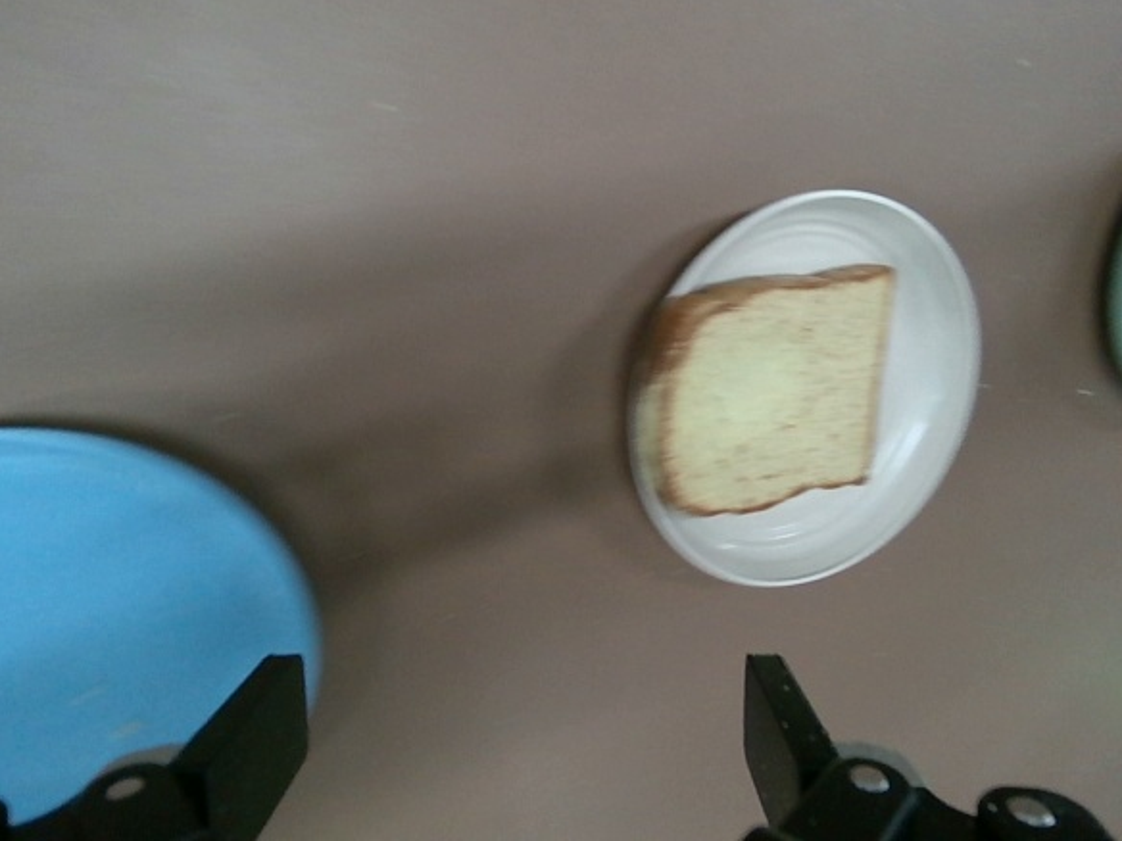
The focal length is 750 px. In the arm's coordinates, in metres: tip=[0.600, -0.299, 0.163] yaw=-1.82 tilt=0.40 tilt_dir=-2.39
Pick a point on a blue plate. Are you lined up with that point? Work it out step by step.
Blue plate: at (121, 586)
Where the gripper would land: (412, 421)
Offset right in the picture ≈ -0.119 m
Offset up in the picture ≈ -0.048 m
Picture right, in the arm's axes = (cos(yaw), sin(yaw)) = (cos(-1.82), sin(-1.82)) = (-0.247, -0.969)
Picture up, in the arm's axes = (-sin(yaw), cos(yaw)) = (0.969, -0.247)
Move = offset right * picture right + offset up * picture up = -0.119 * (-0.247, -0.969) + (-0.048) * (0.969, -0.247) = (-0.017, 0.127) m
New position = tip + move = (0.600, -0.299) + (-0.017, 0.127) = (0.583, -0.172) m
Distance to move = sqrt((-0.017)^2 + 0.127^2) = 0.128 m
Lined up (within 0.02 m)? 0.128 >= 0.02, so no
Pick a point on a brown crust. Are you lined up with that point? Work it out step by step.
Brown crust: at (681, 313)
Where the gripper would land: (412, 421)
Offset right in the picture ≈ 0.115 m
Offset up in the picture ≈ 0.043 m
Picture right, in the arm's axes = (cos(yaw), sin(yaw)) = (cos(-1.82), sin(-1.82)) = (-0.247, -0.969)
Picture up, in the arm's axes = (-sin(yaw), cos(yaw)) = (0.969, -0.247)
Move = offset right * picture right + offset up * picture up = 0.115 * (-0.247, -0.969) + 0.043 * (0.969, -0.247) = (0.013, -0.122) m
New position = tip + move = (0.600, -0.299) + (0.013, -0.122) = (0.613, -0.421) m
Distance to move = sqrt(0.013^2 + (-0.122)^2) = 0.123 m
Lined up (within 0.02 m)? 0.123 >= 0.02, so no
